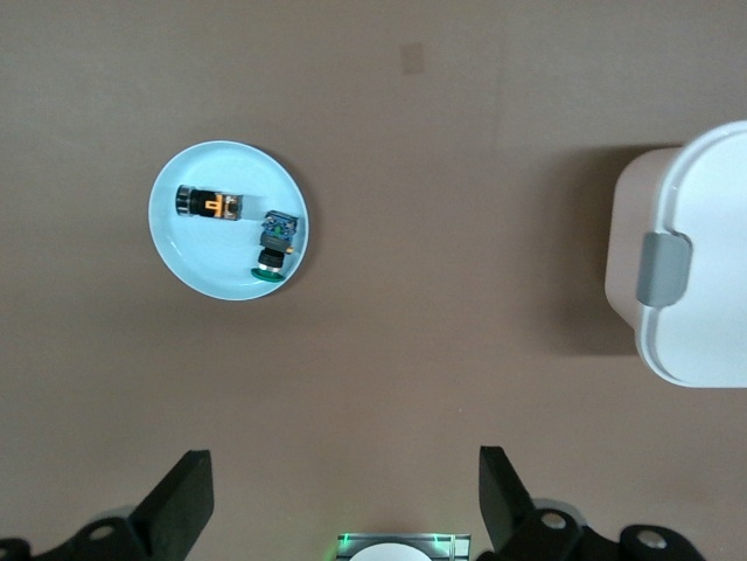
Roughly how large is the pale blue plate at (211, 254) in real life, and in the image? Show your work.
Real size: about 18.3 cm
Opposite edges: (149, 220), (307, 220)
Apparent size = 307 - 149 = 158 px
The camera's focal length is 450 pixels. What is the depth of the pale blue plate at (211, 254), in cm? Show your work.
Distance = focal length * real size / apparent size = 450 * 18.3 / 158 = 52.1 cm
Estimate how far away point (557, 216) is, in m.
0.53
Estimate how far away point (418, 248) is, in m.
0.54
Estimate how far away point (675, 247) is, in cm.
38.2
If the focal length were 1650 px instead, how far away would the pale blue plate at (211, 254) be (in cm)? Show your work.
Distance = focal length * real size / apparent size = 1650 * 18.3 / 158 = 191.1 cm
